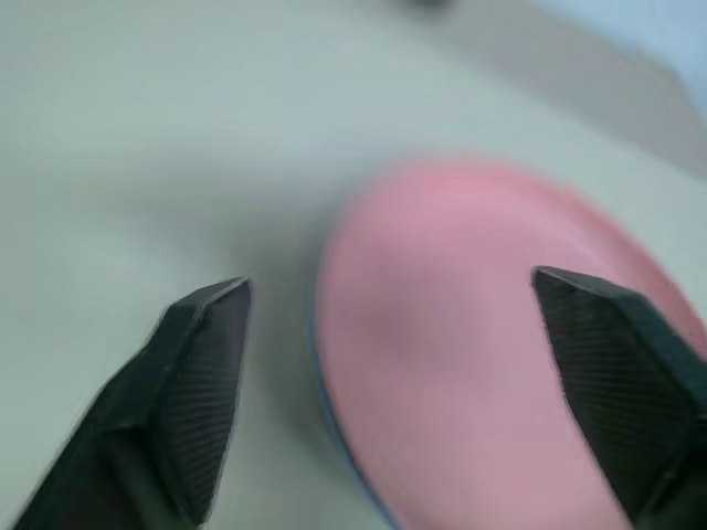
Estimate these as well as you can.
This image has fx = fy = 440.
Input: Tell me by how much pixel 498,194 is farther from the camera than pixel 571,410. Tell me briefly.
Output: 0.163 meters behind.
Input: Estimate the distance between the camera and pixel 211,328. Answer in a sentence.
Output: I'd estimate 0.075 meters.
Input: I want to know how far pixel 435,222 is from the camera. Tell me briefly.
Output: Approximately 0.231 meters.
